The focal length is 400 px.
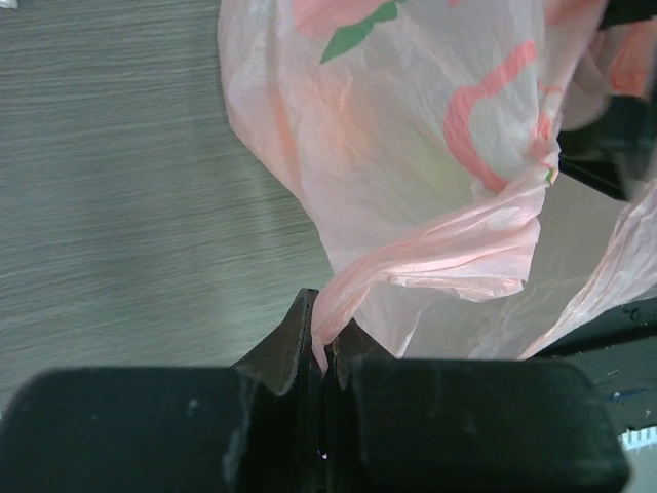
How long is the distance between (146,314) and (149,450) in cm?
33.4

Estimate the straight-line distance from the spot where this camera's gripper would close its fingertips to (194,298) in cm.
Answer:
21.6

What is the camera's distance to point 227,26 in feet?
0.96

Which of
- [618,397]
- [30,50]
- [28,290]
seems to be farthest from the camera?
[618,397]

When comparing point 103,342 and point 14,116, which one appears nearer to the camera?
point 14,116

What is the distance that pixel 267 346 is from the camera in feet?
0.30

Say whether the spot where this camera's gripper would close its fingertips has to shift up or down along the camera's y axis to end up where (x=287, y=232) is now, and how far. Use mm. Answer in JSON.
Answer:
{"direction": "up", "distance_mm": 32}

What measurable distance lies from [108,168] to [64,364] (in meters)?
0.17

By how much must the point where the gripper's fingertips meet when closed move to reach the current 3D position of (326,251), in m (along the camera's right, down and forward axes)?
(0.001, -0.016, 0.186)

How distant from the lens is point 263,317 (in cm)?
34.6

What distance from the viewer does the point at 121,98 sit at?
29.9 cm

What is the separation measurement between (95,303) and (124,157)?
119mm

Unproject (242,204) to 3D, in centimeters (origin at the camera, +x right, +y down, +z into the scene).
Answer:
(-7.0, -3.5, 32.7)

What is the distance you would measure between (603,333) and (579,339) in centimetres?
2.8

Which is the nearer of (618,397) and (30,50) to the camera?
(30,50)

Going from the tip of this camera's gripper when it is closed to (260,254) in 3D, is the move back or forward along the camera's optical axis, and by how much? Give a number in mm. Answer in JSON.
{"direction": "forward", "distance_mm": 186}

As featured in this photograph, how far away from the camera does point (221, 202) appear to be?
1.061 feet

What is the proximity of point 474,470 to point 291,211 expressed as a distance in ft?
1.02

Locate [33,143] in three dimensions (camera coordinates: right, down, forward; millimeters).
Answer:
(-220, -78, 296)

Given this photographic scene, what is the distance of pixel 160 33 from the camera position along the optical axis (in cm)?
29.5

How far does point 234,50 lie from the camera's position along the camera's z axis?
29.4 centimetres

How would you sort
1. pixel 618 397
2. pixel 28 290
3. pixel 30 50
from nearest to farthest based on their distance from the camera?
pixel 30 50 < pixel 28 290 < pixel 618 397

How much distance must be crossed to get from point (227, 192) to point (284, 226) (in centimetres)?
5.3

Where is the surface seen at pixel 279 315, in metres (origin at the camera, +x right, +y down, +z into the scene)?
(-0.043, 0.058, 0.348)

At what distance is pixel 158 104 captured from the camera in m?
0.30

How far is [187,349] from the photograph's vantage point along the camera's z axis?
1.119ft

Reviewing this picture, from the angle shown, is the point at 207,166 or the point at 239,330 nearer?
the point at 207,166
